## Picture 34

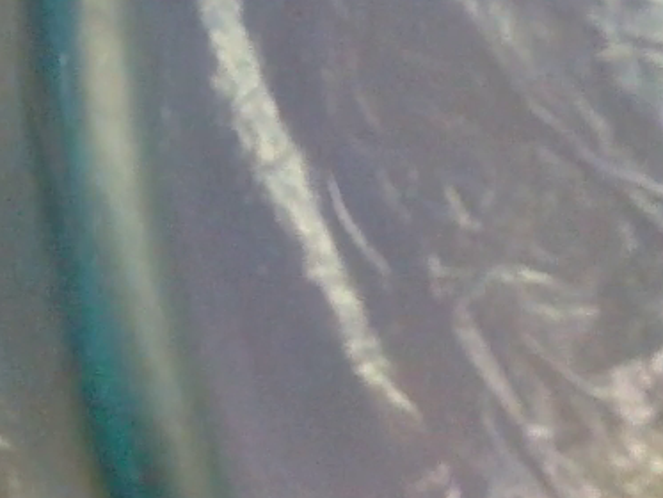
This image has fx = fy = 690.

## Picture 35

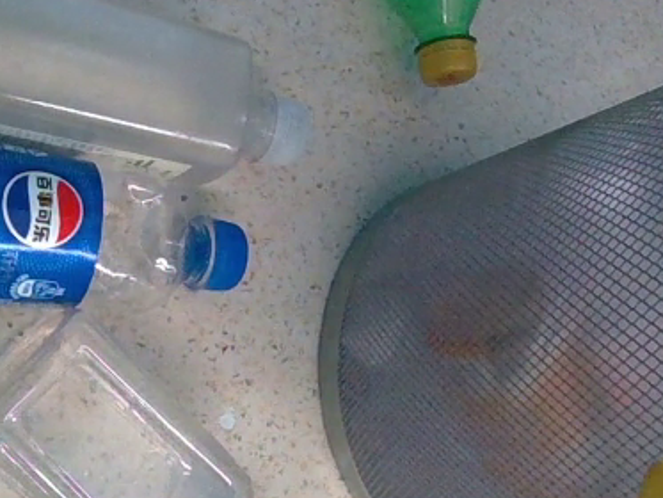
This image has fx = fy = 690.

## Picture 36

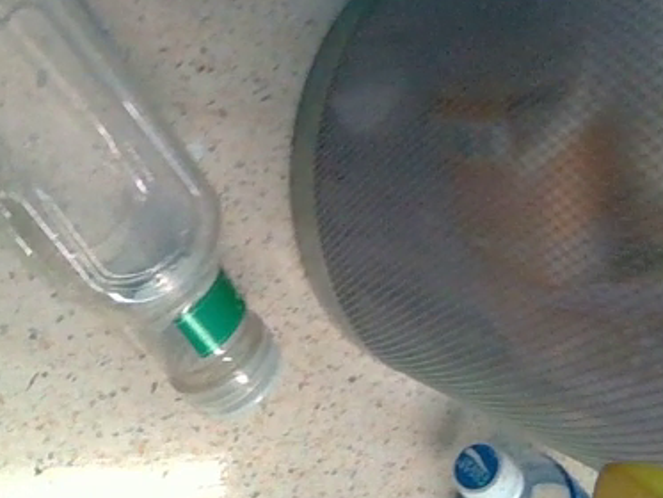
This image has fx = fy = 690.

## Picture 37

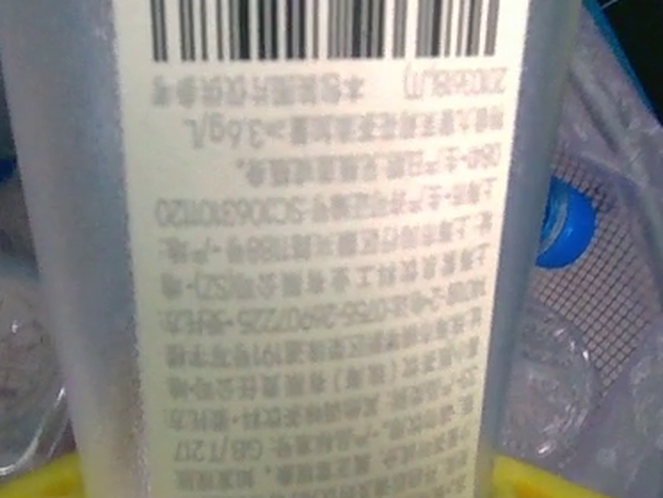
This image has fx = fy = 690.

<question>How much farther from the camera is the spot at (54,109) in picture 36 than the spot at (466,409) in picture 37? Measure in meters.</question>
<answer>0.116 meters</answer>
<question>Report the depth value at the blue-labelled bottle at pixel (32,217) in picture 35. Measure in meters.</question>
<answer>roughly 0.218 meters</answer>
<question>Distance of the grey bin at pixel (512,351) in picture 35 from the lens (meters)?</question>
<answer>roughly 0.242 meters</answer>
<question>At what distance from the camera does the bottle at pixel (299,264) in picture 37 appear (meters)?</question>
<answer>roughly 0.054 meters</answer>
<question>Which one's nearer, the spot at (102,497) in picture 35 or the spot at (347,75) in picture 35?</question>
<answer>the spot at (102,497) in picture 35</answer>
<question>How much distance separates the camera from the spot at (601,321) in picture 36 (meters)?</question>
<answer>roughly 0.196 meters</answer>
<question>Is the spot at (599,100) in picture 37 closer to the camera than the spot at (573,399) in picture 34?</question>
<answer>nope</answer>
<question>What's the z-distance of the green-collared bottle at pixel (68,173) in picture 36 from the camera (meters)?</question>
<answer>roughly 0.185 meters</answer>
